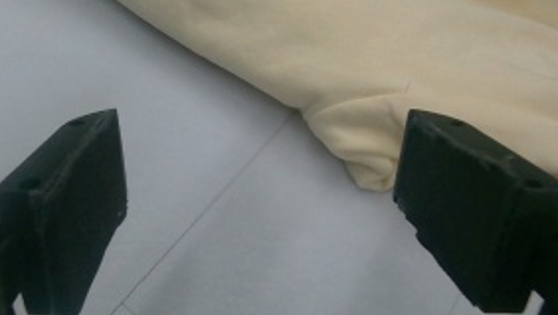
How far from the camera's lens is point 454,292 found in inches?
6.46

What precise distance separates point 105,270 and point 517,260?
0.398 feet

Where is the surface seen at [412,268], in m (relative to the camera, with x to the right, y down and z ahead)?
(0.049, 0.042, 0.165)

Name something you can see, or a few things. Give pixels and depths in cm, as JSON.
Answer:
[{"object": "sweatshirt", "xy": [446, 32], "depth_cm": 19.1}]

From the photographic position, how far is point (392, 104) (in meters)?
0.165

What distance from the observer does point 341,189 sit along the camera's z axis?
17.7 centimetres

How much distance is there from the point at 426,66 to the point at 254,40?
0.070 metres

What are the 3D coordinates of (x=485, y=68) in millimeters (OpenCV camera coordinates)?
(81, -35, 182)

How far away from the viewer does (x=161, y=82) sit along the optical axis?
187mm

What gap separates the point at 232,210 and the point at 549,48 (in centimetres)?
15.6

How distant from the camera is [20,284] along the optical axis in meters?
0.073

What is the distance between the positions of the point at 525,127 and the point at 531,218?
0.334 feet

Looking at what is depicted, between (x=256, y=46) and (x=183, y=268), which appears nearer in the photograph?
(x=183, y=268)

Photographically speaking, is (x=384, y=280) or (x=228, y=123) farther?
(x=228, y=123)

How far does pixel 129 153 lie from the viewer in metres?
0.167

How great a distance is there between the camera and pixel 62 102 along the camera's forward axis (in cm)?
17.3

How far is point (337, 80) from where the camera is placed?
0.172 metres

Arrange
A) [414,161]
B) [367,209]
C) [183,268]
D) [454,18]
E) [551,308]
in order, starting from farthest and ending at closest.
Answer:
[454,18]
[367,209]
[183,268]
[414,161]
[551,308]
